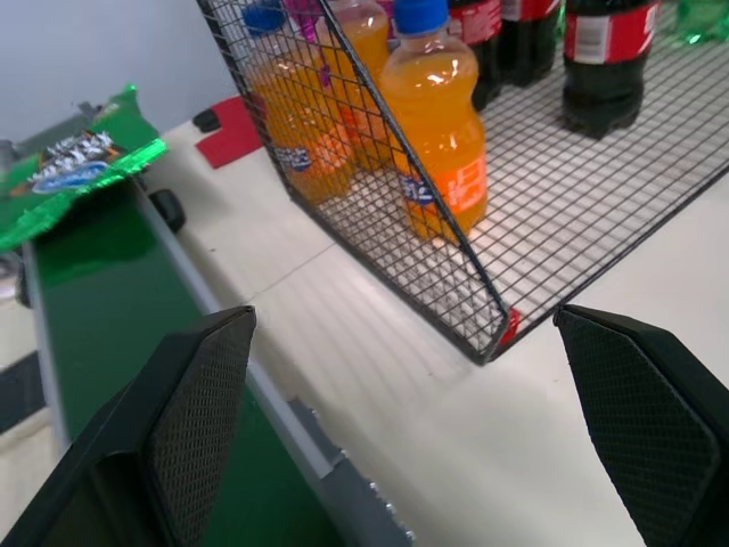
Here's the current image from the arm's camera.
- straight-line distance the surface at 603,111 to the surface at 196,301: 32 cm.
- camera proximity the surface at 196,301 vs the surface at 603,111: The surface at 196,301.
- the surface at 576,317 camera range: 9 cm.
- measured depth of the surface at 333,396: 27 cm.
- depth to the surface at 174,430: 6 cm.
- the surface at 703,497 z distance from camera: 6 cm.
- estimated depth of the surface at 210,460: 8 cm.
